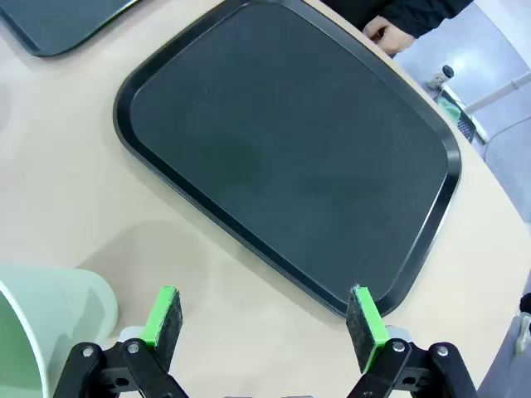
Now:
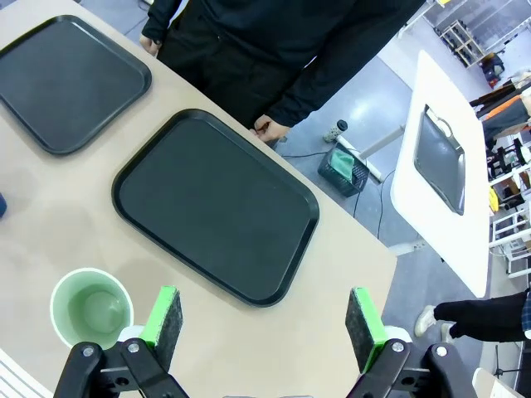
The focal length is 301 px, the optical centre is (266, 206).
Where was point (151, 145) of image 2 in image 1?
[193, 33]
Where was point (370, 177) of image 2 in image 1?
[475, 136]
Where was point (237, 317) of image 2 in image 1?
[318, 333]
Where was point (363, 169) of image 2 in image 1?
[469, 125]
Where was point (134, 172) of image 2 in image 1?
[161, 73]
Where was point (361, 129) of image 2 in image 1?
[465, 81]
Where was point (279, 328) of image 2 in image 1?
hidden
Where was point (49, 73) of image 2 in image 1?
out of view
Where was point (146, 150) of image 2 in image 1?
[184, 40]
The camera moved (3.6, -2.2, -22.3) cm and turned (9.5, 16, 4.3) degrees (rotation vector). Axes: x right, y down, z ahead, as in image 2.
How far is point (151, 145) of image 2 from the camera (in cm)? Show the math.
Match in image 1: (193, 33)
Lens distortion: too large to triangulate
Depth by eye ≈ 48.9 cm
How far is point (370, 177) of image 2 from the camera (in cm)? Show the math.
Match in image 1: (475, 136)
Lens distortion: too large to triangulate
Depth by eye ≈ 201.8 cm
